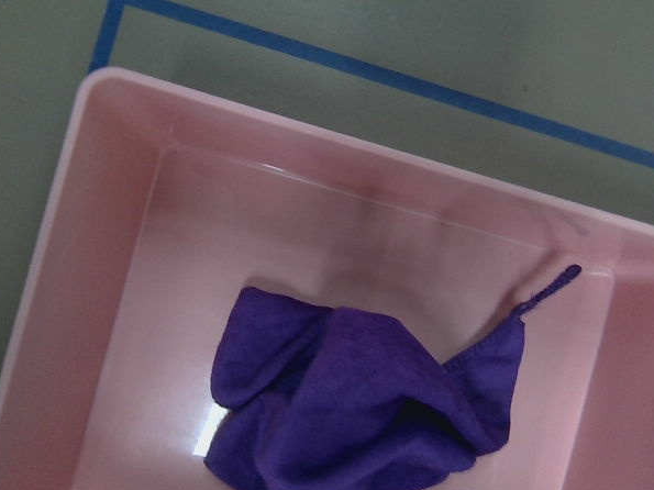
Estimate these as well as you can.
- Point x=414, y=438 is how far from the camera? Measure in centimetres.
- 28.7 cm.
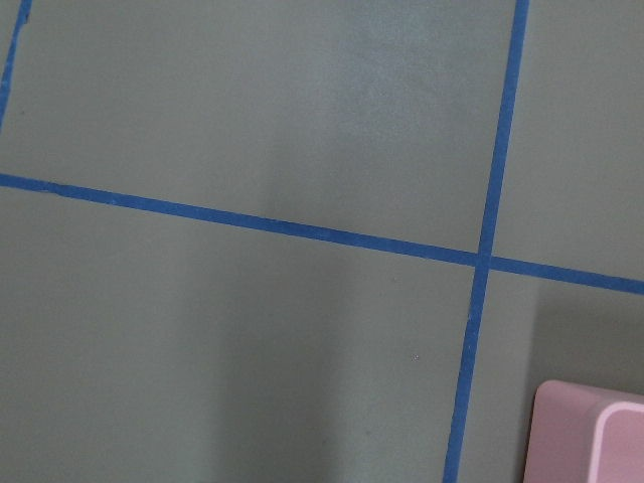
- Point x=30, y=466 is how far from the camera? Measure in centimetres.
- 34.7 cm.
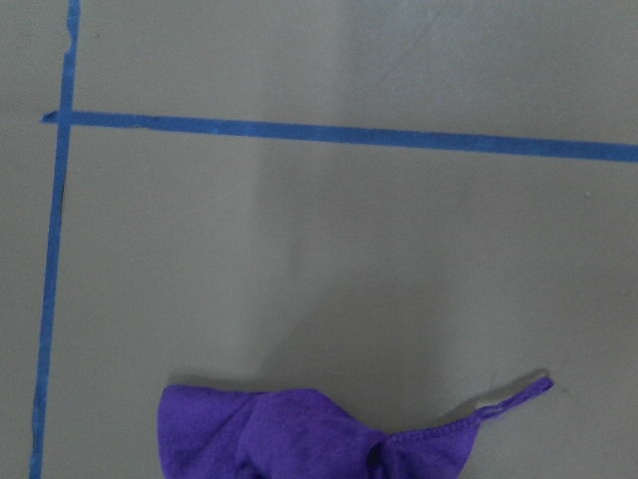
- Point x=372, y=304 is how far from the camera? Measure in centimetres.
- 28.0 cm.
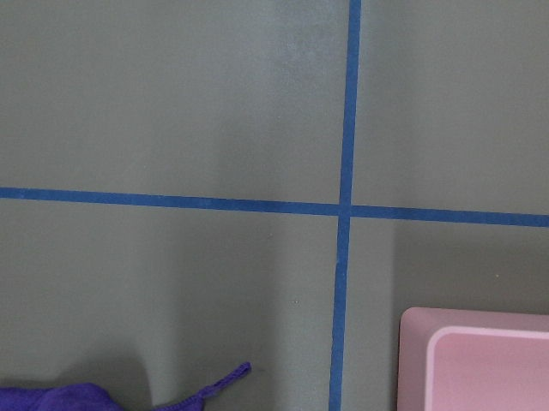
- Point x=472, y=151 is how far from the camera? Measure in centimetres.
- 32.8 cm.
